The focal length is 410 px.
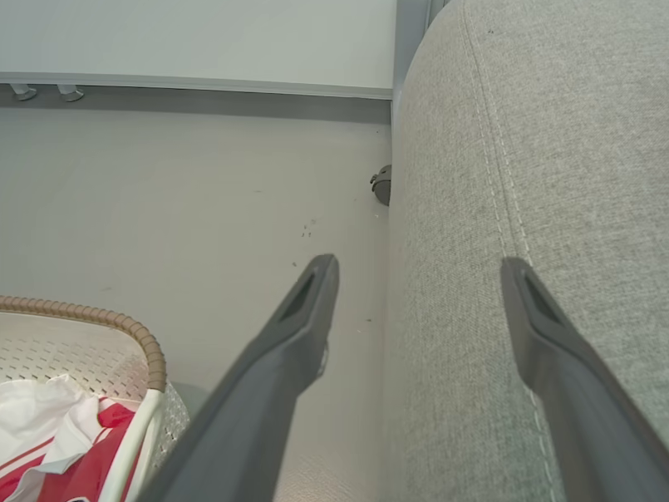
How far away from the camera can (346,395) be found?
438 mm

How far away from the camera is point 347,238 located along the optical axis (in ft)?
1.85

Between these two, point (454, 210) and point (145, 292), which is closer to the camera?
point (454, 210)

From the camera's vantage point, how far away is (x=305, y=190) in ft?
2.05

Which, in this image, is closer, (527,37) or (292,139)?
(527,37)

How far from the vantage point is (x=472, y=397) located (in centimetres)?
13.2

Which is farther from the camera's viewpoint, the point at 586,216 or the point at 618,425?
the point at 586,216

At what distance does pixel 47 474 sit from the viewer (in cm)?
35.2

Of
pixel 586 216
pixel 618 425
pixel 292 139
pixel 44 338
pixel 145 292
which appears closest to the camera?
pixel 618 425

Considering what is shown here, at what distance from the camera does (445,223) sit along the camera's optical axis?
183mm

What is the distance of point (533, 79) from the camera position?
0.618 feet

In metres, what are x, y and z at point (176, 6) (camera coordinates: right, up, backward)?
(-0.223, 0.347, -0.599)

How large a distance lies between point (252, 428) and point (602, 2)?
0.948 ft

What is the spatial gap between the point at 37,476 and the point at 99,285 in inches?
9.43

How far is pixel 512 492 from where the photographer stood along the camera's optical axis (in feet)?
0.36

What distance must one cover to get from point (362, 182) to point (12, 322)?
0.43 meters

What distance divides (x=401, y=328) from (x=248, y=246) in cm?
39.6

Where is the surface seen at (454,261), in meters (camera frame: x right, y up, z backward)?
(0.050, -0.005, -0.167)

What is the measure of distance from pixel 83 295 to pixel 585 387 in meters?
0.58

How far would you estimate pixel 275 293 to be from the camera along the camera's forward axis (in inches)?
20.48

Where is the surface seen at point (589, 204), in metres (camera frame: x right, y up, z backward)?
(0.092, 0.017, -0.135)

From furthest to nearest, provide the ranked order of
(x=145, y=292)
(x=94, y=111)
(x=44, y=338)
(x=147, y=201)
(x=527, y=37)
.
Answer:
1. (x=94, y=111)
2. (x=147, y=201)
3. (x=145, y=292)
4. (x=44, y=338)
5. (x=527, y=37)

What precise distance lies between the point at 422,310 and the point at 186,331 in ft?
1.26
